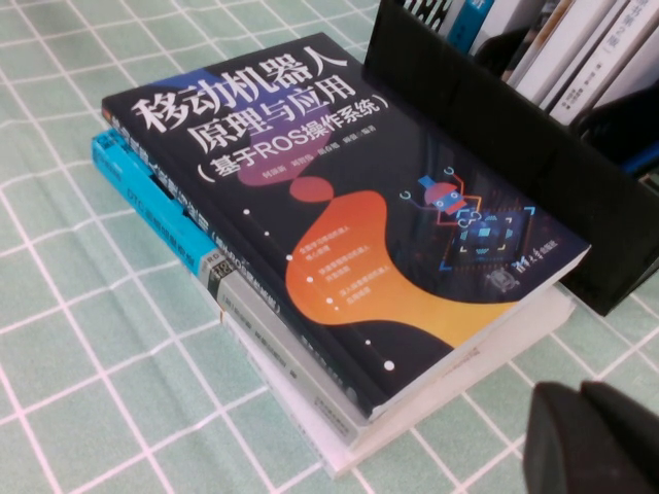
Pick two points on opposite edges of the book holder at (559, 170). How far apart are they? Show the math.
Actual size ≈ 21.8 cm
Opposite edges: (368, 47), (651, 273)
Size in the image = √((651 − 368)² + (273 − 47)²) = 362 px
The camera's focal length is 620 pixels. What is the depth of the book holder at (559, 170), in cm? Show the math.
Distance = focal length × actual size ÷ size in the image = 620 × 21.8 ÷ 362 = 37.3 cm
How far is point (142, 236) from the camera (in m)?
0.337
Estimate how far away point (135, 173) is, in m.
0.328
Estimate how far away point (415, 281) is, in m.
0.298
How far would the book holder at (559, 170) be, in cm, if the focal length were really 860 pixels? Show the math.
Distance = focal length × actual size ÷ size in the image = 860 × 21.8 ÷ 362 = 51.8 cm
